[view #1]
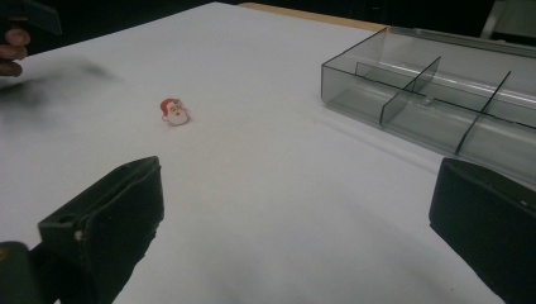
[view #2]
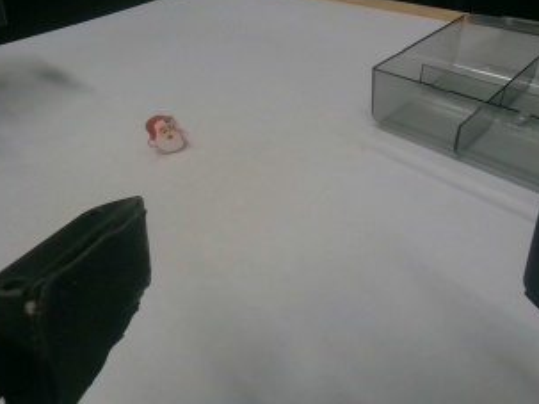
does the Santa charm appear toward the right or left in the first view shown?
left

